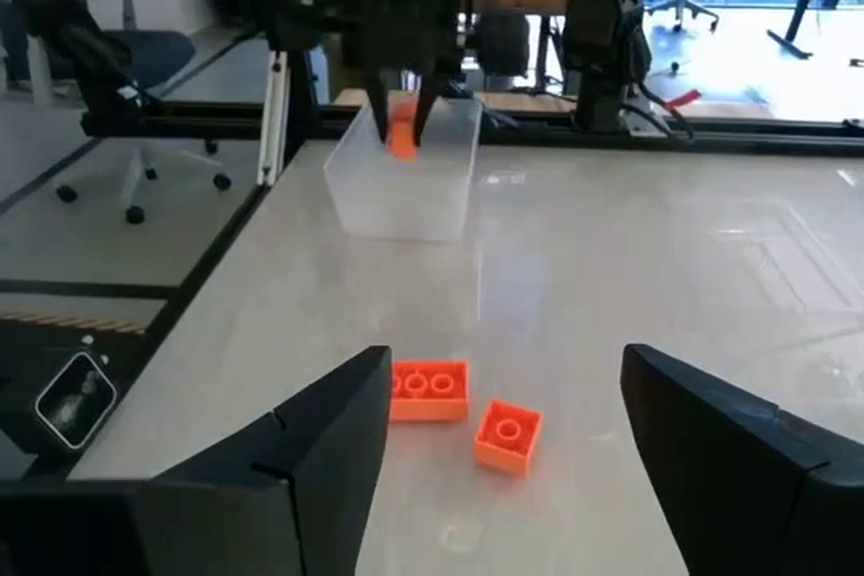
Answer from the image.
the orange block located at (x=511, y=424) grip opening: 3.2 cm.
